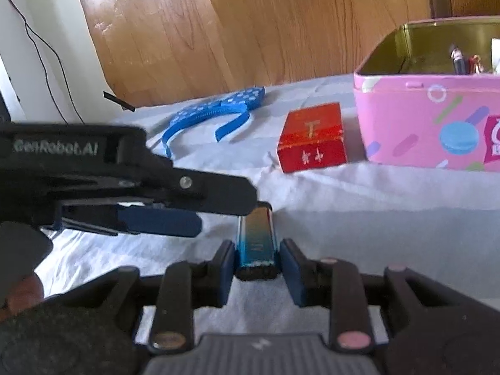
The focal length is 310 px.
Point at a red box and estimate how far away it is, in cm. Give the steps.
Pixel: (312, 137)
Opposite edges: (278, 142), (343, 133)
Size in the image = sqrt((343 - 278)^2 + (142 - 133)^2) = 66 px
True size: about 5.5 cm
Distance = focal length * true size / size in the image = 310 * 5.5 / 66 = 25.8 cm
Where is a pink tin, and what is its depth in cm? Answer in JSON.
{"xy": [464, 137], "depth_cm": 18.0}
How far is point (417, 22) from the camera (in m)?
0.388
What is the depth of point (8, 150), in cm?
8.3
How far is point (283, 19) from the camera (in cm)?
48.0
